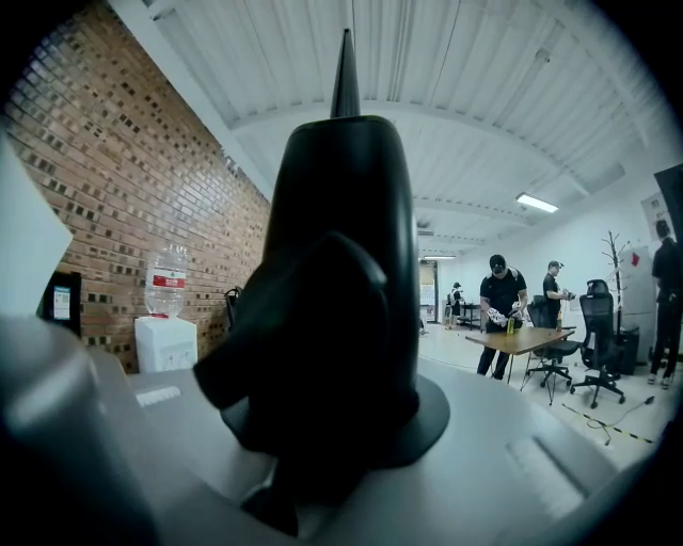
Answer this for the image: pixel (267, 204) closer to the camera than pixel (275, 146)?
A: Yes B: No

B

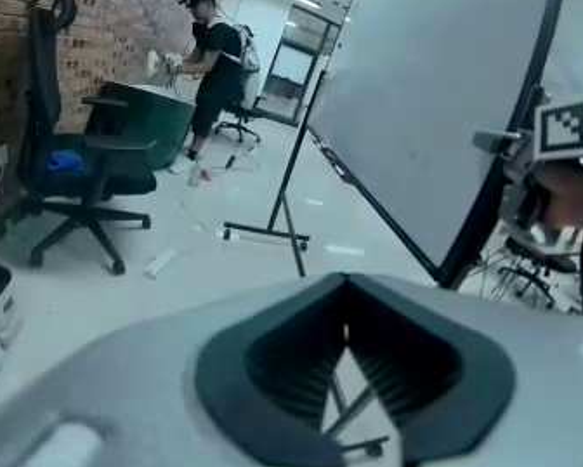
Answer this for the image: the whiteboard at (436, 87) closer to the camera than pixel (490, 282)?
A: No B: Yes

B

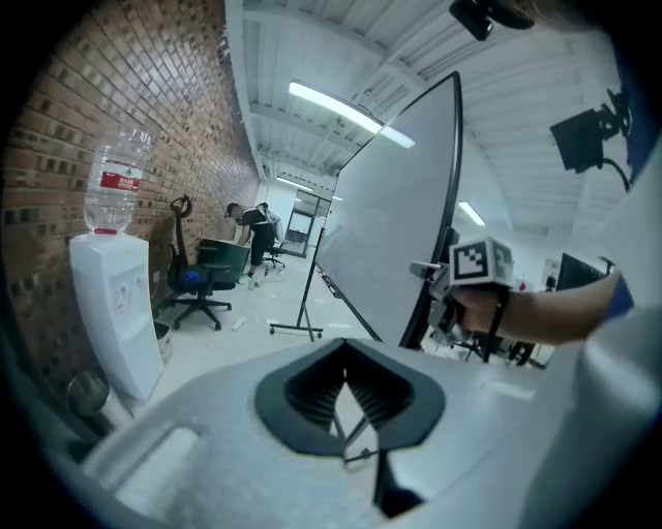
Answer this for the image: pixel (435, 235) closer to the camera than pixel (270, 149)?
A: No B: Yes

B

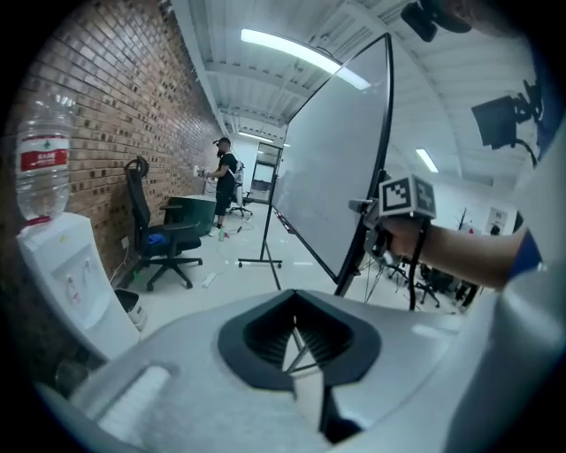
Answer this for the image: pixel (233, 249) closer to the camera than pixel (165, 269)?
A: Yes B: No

B

